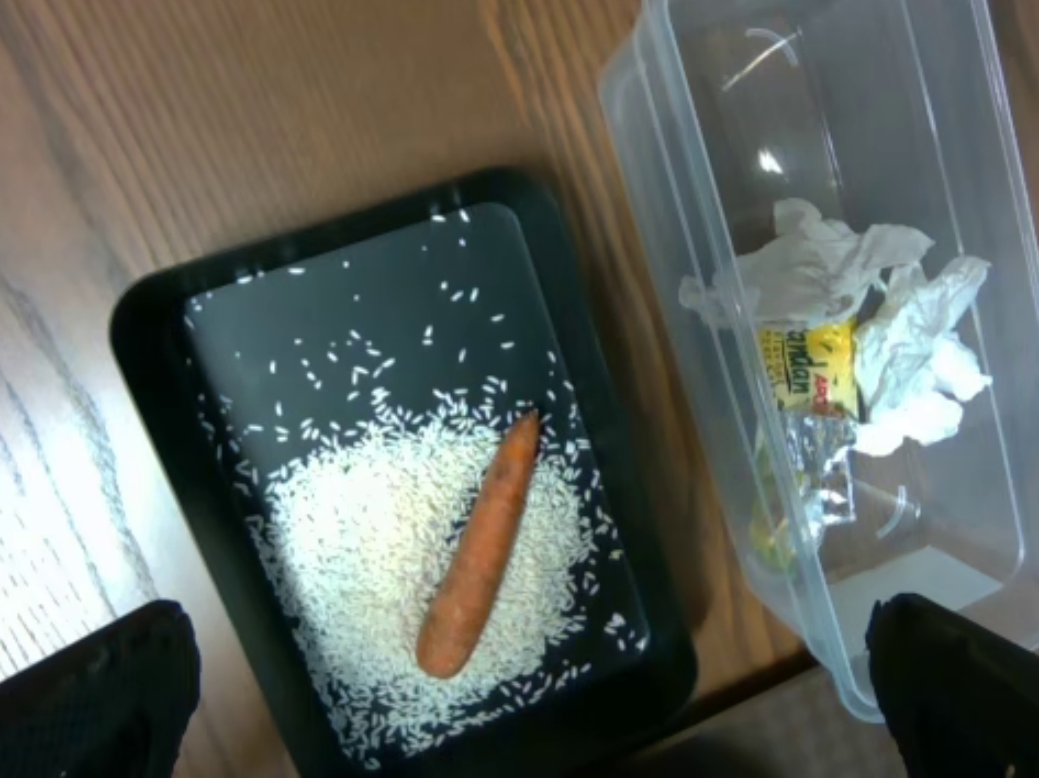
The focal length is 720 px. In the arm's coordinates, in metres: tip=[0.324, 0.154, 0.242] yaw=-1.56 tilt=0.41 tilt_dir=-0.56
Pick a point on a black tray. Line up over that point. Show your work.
Black tray: at (198, 348)
Spot straight below the gripper: (404, 395)
Offset right in the image ≈ -0.091 m
Offset up in the image ≈ 0.023 m
Image right, in the arm's axes = (cos(yaw), sin(yaw)) = (cos(-1.56), sin(-1.56)) = (0.011, -1.000)
Image up, in the arm's axes = (-sin(yaw), cos(yaw)) = (1.000, 0.011)
Move = offset right × image right + offset up × image up = -0.091 × (0.011, -1.000) + 0.023 × (1.000, 0.011) = (0.022, 0.091) m
New position = tip + move = (0.324, 0.154) + (0.022, 0.091) = (0.346, 0.245) m
Distance to move = √(0.022² + 0.091²) = 0.094 m
Lined up before the move (within 0.02 m)? 0.094 ≥ 0.02, so no
